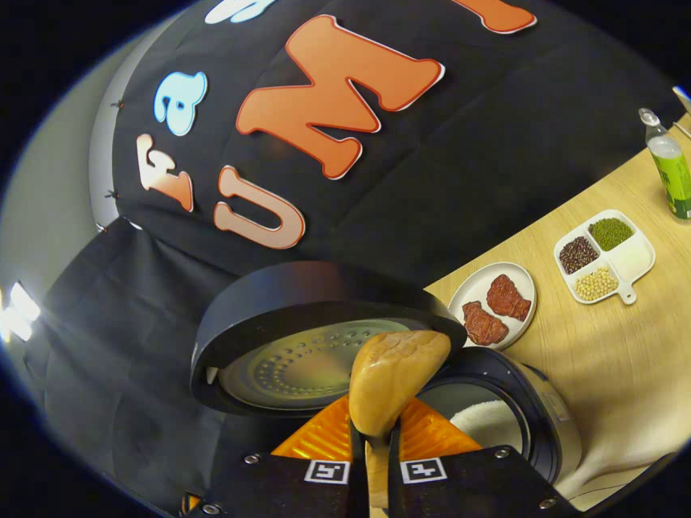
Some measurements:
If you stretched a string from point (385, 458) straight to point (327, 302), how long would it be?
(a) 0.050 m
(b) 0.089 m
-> (b)
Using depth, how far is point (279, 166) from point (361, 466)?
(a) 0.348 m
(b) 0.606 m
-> (b)
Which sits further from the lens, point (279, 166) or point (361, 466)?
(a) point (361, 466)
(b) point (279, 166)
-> (b)
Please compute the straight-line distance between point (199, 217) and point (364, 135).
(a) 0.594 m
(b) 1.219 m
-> (a)
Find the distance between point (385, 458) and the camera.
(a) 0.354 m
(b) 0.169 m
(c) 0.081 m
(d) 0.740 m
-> (c)
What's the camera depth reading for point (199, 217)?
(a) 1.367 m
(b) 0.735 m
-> (b)
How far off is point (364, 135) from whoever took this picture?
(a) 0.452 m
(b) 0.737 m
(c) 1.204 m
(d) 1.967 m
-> (a)
